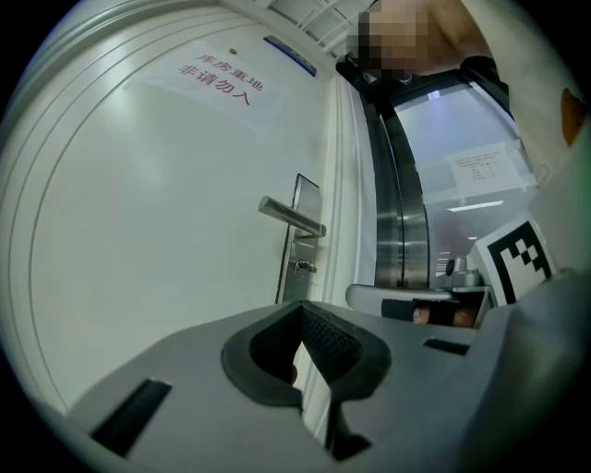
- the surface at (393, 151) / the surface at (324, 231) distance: 765 mm
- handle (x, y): (290, 215)
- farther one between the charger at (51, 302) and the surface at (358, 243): not in frame
